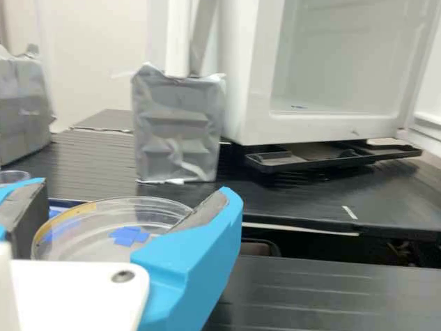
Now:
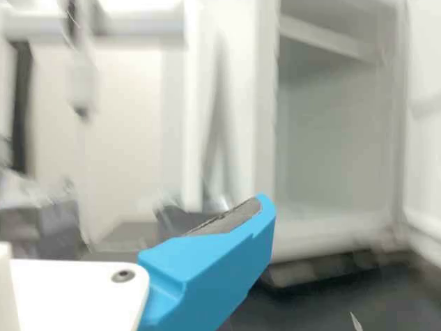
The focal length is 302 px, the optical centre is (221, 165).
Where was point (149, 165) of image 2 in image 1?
[133, 50]
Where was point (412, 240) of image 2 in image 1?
[414, 135]
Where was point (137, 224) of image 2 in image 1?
[121, 112]
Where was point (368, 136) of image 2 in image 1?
[391, 13]
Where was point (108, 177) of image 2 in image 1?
[87, 61]
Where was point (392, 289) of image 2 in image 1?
[385, 179]
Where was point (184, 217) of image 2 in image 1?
[165, 83]
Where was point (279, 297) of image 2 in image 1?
[266, 180]
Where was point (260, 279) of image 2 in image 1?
[248, 160]
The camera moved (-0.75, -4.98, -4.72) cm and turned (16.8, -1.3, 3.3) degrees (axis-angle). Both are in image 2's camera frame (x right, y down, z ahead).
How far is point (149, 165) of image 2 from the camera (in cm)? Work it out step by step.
In image 1: (133, 50)
Lens distortion: small
With the camera's turn undone = (133, 50) rotated by (-16.8, 1.3, -3.3) degrees = (142, 149)
Shift in y = 149 − 165 = -16 px
Pixels from centre = 149 − 165 = -16 px
Depth = (focal length × move down − pixels from centre × move ahead) / shift = (302 × (-4.98) − (-16) × (-4.72)) / (-16) = (-1503.96 − 75.52) / (-16) = -1579.48 / (-16) = 98.7 cm
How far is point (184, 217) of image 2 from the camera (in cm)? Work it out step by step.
In image 1: (165, 83)
Lens distortion: small
With the camera's turn undone = (165, 83) rotated by (-16.8, 1.3, -3.3) degrees = (172, 177)
Shift in y = 177 − 217 = -40 px
Pixels from centre = 177 − 165 = 12 px
Depth = (focal length × move down − pixels from centre × move ahead) / shift = (302 × (-4.98) − 12 × (-4.72)) / (-40) = (-1503.96 − (-56.64)) / (-40) = -1447.32 / (-40) = 36.2 cm
